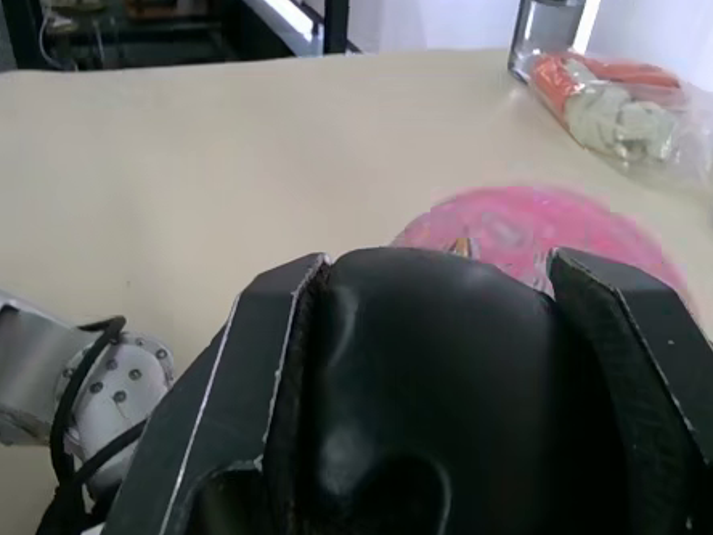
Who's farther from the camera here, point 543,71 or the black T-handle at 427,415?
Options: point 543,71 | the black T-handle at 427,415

point 543,71

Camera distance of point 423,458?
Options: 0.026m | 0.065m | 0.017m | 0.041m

0.065m

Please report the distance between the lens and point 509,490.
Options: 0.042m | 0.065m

0.065m

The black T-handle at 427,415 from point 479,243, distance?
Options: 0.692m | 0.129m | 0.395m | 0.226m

0.226m

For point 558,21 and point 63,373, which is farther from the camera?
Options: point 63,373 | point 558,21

point 558,21

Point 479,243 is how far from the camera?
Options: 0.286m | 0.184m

0.286m

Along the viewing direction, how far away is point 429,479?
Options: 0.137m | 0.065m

0.065m

